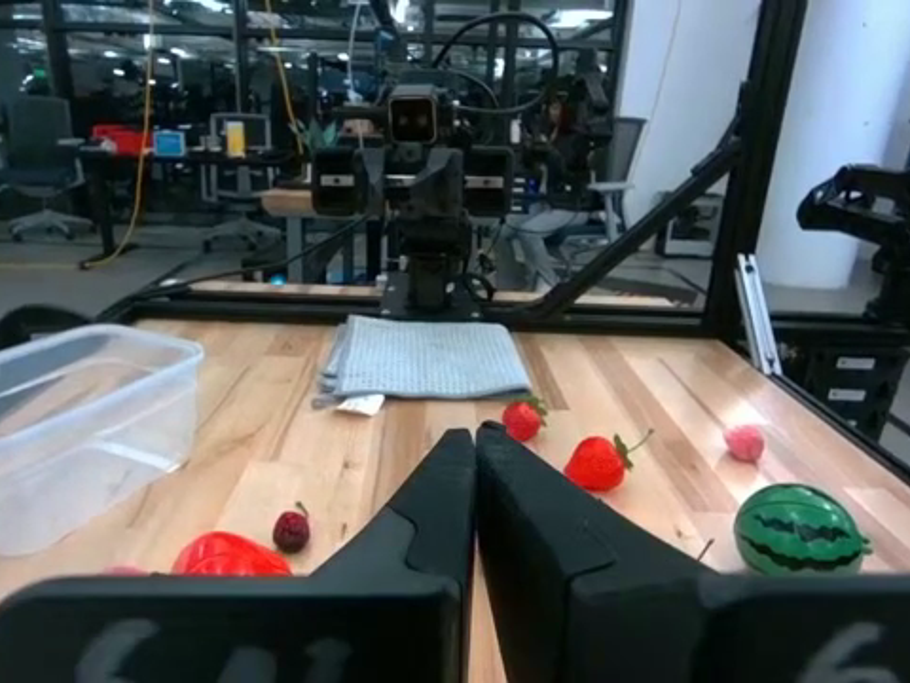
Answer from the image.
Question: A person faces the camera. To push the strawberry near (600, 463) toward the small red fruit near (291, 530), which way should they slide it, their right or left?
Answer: right

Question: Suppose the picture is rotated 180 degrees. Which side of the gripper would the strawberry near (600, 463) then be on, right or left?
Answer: left

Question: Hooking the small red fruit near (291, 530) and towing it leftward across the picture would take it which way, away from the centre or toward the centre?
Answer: away from the centre

